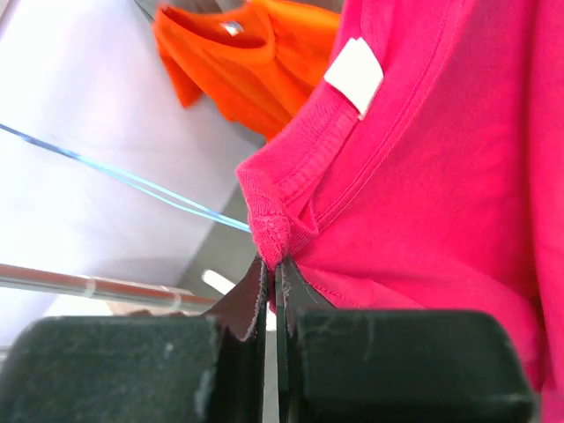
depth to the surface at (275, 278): 4.5 inches
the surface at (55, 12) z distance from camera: 18.3 inches
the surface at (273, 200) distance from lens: 5.4 inches
